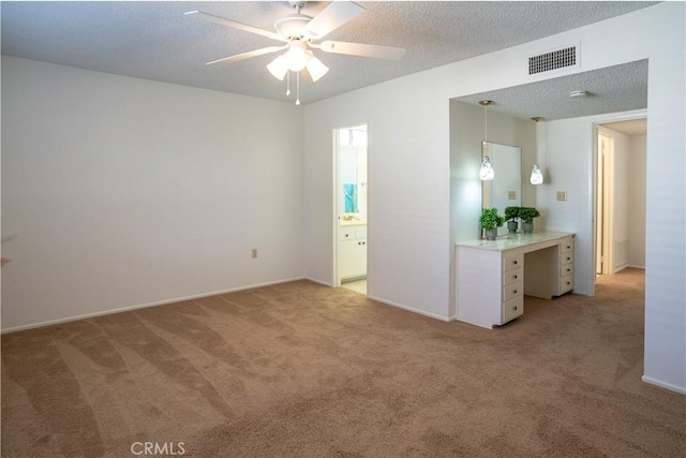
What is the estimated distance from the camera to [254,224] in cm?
520

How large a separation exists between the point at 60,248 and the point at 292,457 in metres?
3.24

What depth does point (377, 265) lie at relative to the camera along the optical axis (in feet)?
15.1

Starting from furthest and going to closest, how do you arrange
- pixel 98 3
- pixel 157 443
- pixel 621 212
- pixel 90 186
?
pixel 621 212
pixel 90 186
pixel 98 3
pixel 157 443

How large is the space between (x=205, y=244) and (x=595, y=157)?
185 inches

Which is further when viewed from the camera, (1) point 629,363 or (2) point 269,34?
(1) point 629,363

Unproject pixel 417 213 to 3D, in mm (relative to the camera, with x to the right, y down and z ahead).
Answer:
(754, -152, 4109)

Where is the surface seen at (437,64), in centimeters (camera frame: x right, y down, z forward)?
(88, -151, 375)

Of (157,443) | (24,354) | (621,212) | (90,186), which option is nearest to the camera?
(157,443)

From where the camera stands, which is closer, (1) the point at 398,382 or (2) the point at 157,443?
(2) the point at 157,443

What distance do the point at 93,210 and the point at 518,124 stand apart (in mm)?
4722

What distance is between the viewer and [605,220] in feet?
19.6

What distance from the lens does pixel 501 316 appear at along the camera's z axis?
362 cm

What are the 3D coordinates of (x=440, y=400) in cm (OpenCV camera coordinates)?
(58, 103, 244)

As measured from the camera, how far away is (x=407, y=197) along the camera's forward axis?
420 centimetres

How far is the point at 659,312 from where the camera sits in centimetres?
256

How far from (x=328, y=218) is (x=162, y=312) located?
7.39ft

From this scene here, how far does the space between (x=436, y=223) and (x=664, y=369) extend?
1998mm

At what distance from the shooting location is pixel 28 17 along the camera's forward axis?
9.03 ft

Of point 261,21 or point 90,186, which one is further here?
point 90,186

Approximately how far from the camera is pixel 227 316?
405cm

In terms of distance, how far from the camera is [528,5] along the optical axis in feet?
8.39

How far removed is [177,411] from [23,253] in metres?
2.50
